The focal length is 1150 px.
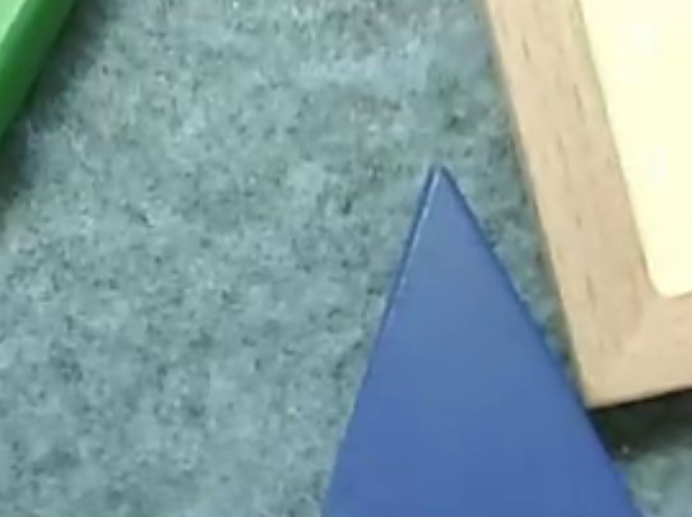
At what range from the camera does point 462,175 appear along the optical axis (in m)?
0.138

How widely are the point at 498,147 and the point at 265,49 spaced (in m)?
0.031

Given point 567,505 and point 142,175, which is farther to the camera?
point 142,175

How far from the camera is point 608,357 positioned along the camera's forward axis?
0.123 m

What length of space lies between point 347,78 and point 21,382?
54 millimetres

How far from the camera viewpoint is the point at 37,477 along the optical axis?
0.453ft

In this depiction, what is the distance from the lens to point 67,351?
0.141 meters

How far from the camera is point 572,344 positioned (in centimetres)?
12.4

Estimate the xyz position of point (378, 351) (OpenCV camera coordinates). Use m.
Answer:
(0.004, 0.010, 0.128)

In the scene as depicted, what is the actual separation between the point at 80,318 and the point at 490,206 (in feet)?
0.168

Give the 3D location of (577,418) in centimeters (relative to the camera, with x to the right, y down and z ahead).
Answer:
(2.5, 1.7, 12.3)

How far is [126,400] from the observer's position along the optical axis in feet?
0.454

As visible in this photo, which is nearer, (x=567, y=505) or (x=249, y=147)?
(x=567, y=505)

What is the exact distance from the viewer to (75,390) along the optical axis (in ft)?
0.458

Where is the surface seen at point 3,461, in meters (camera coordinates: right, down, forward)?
(-0.042, 0.025, 0.139)

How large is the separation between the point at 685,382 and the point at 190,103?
0.220 ft

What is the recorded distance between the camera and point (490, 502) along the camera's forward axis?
4.82 inches

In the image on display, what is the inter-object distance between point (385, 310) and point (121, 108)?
43 millimetres

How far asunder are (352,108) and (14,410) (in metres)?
0.055

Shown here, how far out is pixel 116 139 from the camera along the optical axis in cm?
14.5
